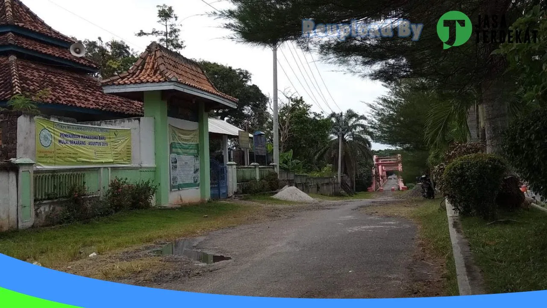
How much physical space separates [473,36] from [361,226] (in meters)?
4.74

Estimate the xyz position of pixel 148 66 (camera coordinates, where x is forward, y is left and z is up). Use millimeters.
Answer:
(13289, 3548, 2481)

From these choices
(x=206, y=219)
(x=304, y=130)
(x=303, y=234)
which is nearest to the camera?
(x=303, y=234)

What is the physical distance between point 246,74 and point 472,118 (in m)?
24.6

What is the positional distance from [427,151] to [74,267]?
81.0ft

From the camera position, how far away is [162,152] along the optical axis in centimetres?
1279

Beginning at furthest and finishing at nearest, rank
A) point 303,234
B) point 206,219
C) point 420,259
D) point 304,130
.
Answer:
point 304,130 → point 206,219 → point 303,234 → point 420,259

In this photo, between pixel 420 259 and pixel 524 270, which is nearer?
pixel 524 270

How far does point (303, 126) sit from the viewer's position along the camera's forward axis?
32969 millimetres

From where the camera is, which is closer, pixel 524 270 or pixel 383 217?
pixel 524 270

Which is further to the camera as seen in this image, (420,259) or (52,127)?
(52,127)

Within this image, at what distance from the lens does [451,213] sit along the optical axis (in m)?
9.28

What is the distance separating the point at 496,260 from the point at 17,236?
737 cm

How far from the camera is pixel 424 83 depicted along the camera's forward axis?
280 inches

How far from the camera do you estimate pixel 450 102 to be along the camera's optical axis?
10820 mm

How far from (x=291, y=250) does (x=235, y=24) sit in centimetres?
326

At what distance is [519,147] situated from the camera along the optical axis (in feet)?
17.7

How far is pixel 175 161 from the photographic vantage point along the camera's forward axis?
44.3 ft

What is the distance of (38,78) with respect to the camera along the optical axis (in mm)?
13453

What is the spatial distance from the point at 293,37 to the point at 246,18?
2.18 feet

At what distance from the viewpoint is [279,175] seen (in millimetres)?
23859

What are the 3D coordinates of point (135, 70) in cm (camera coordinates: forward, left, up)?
(1324, 390, 236)

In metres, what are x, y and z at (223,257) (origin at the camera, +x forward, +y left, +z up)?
(6.55, 0.70, -1.45)
